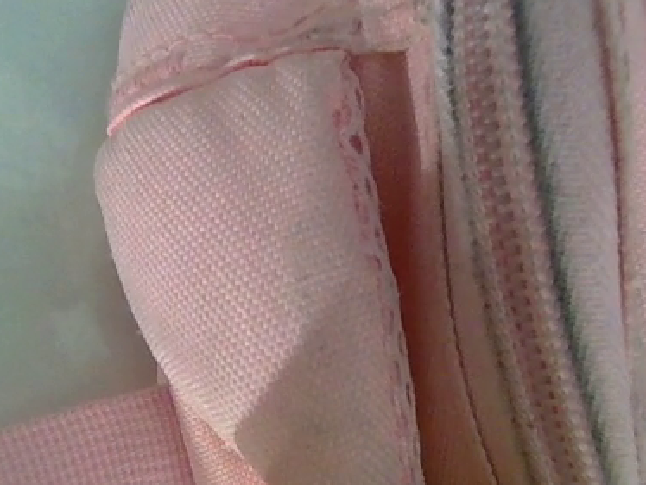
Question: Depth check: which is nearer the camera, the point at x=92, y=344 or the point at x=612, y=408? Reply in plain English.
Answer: The point at x=612, y=408, by the look of it.

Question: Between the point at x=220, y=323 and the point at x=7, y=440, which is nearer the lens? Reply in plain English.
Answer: It's the point at x=220, y=323.

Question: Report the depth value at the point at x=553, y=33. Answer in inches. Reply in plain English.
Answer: Depth: 3.0 inches.

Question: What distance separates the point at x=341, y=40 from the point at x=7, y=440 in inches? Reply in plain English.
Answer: 3.0 inches

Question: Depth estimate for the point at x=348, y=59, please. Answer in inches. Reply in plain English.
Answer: The point at x=348, y=59 sits about 3.1 inches away.

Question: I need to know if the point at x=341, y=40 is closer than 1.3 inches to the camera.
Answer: no

